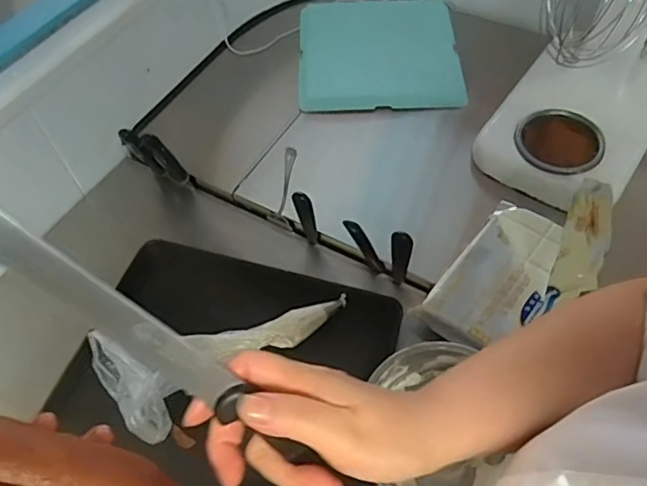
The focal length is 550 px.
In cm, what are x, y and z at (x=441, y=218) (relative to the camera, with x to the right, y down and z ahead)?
(18.6, -3.8, 87.6)

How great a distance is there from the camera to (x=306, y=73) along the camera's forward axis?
3.675 feet

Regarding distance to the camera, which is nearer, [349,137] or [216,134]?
[349,137]

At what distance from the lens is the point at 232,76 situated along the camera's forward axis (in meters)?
1.143

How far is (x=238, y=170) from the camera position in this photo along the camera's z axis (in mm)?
1215

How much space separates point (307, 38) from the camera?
110.8 centimetres

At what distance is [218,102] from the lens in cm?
116.1

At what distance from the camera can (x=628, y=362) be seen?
1.171 ft

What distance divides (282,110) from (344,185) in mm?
356

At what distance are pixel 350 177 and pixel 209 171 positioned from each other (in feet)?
1.396

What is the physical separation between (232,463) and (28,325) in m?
0.666

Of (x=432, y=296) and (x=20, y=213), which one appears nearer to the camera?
(x=432, y=296)

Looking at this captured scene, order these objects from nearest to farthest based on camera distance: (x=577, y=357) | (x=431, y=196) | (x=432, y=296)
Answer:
(x=577, y=357), (x=432, y=296), (x=431, y=196)

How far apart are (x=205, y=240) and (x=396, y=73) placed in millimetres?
482

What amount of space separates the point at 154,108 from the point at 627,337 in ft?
2.798

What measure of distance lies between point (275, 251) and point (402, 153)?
0.278 meters

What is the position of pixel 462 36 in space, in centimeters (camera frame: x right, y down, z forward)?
(27.7, -41.2, 110.6)

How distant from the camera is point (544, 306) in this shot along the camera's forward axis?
2.299 ft

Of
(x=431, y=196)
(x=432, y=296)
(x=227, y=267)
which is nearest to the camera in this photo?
(x=432, y=296)

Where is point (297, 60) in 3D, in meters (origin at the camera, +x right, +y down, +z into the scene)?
(-0.052, -0.368, 1.120)

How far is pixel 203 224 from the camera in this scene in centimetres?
97.7

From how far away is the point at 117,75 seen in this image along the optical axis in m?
0.928

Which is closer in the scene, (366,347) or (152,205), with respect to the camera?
(366,347)
